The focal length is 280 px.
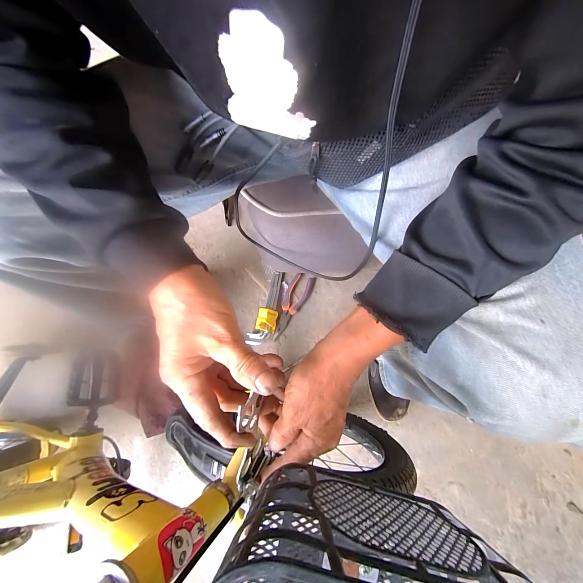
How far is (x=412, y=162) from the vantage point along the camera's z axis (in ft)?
0.993

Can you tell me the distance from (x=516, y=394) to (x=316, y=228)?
0.331m

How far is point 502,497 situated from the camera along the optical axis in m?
0.588

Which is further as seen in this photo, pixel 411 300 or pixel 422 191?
pixel 422 191

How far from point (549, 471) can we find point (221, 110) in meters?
0.901

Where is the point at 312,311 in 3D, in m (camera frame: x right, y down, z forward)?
(0.055, 0.053, 0.713)

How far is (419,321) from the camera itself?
0.712ft

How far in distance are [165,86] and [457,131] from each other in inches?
12.33

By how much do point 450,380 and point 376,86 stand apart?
0.840 ft

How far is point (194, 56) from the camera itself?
0.640 feet

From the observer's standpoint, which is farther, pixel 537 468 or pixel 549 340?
pixel 537 468

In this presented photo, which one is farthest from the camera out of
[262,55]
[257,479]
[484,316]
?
[257,479]

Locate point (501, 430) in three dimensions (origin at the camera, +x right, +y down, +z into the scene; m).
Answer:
(0.178, 0.118, 0.236)

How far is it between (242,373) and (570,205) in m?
0.245

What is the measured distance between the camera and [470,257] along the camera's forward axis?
0.201m

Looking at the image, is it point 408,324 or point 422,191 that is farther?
point 422,191

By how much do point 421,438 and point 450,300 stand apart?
21.47 inches

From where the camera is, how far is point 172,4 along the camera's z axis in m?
0.170

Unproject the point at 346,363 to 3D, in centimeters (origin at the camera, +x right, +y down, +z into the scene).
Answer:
(4.6, 6.1, 23.4)

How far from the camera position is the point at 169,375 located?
0.658 ft

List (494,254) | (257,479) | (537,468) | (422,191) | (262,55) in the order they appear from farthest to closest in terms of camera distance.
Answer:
(537,468), (422,191), (257,479), (494,254), (262,55)

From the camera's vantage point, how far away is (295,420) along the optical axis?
9.31 inches

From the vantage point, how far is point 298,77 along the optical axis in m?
0.174
